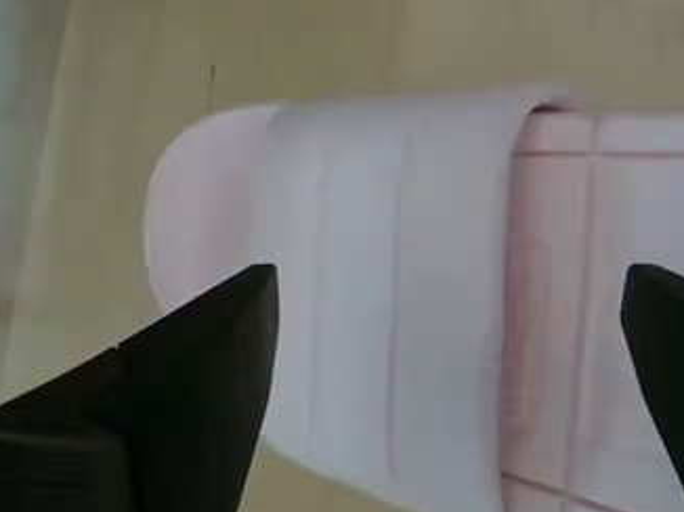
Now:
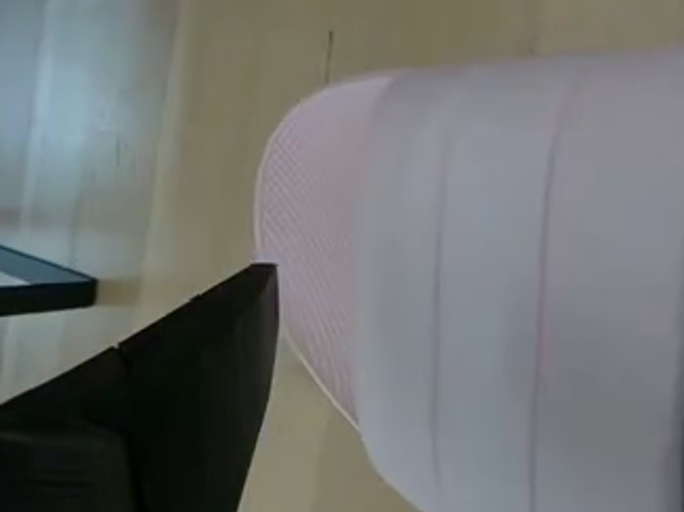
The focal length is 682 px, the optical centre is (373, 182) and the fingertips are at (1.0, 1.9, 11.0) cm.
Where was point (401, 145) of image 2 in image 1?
[284, 164]
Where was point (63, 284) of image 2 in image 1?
out of view
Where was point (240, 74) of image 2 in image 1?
[122, 107]
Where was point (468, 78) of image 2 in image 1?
[335, 112]
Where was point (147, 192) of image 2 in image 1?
[21, 217]
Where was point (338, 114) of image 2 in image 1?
[229, 138]
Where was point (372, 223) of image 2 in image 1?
[260, 225]
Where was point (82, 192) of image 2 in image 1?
out of view
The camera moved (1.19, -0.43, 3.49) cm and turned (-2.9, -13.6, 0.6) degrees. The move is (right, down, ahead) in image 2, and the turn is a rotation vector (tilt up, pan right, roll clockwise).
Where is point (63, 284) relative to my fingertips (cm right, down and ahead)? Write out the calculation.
In image 1: out of view, so can't triangulate
Depth ≈ 25.4 cm
Right of the camera = (x - centre x) * depth / focal length = (63 - 373) * 25.4 / 682 = -11.5 cm
Down from the camera = (y - centre y) * depth / focal length = (284 - 182) * 25.4 / 682 = 3.8 cm
Offset = (right, down, depth) - fingertips = (-11.5, 3.8, 25.4) - (1.0, 1.9, 11.0) = (-12.5, 1.9, 14.4) cm
Is that point where the fingertips would close? no
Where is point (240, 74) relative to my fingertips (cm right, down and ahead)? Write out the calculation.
In image 1: (122, 107)
Lens distortion: small
Corrected for the turn = (122, 107) rotated by (2.9, 13.6, -0.6) degrees = (292, 79)
Disparity in x = 292 - 240 = 52 px
Pixels from centre = 292 - 373 = -81 px
Depth = (focal length * move right - pixels from centre * move ahead) / disparity = (682 * 1.19 - (-81) * 3.49) / 52 = (811.58 - (-282.69)) / 52 = 1094.27 / 52 = 21.0 cm
Right of the camera = (x - centre x) * depth / focal length = (240 - 373) * 21.0 / 682 = -4.1 cm
Down from the camera = (y - centre y) * depth / focal length = (74 - 182) * 21.0 / 682 = -3.3 cm
Offset = (right, down, depth) - fingertips = (-4.1, -3.3, 21.0) - (1.0, 1.9, 11.0) = (-5.1, -5.2, 10.0) cm
Is that point where the fingertips would close? no
